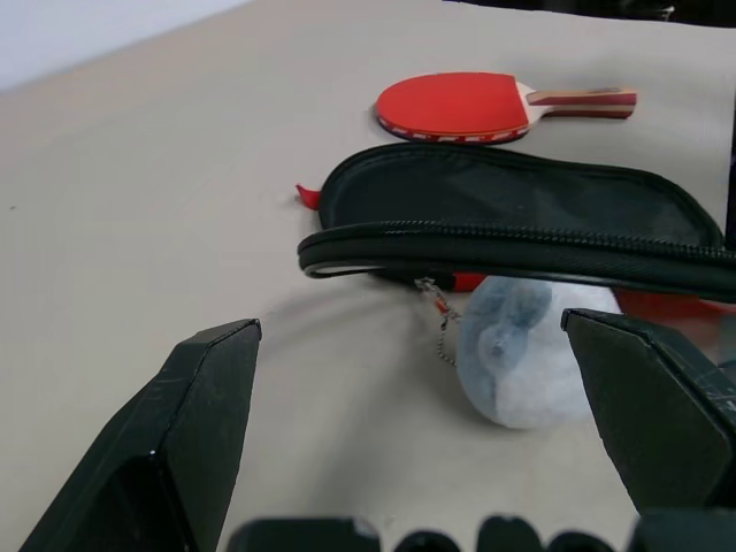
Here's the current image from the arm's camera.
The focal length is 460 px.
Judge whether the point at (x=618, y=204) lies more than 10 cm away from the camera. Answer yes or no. yes
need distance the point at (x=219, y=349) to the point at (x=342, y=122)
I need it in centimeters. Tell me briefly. Best guess: 35.8 cm.
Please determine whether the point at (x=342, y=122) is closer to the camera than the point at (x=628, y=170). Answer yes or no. no
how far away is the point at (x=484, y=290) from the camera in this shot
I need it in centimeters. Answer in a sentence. It's about 15.9 cm away.
